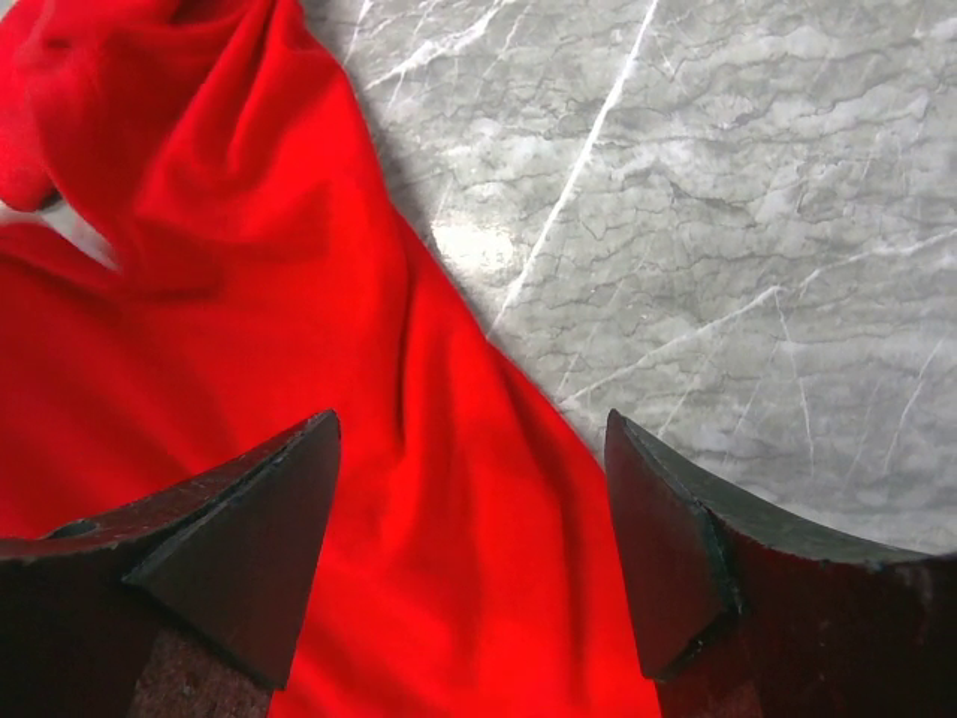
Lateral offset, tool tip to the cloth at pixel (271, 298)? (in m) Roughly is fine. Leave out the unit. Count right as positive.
-0.08
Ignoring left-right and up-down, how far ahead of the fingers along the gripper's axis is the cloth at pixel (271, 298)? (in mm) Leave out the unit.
78
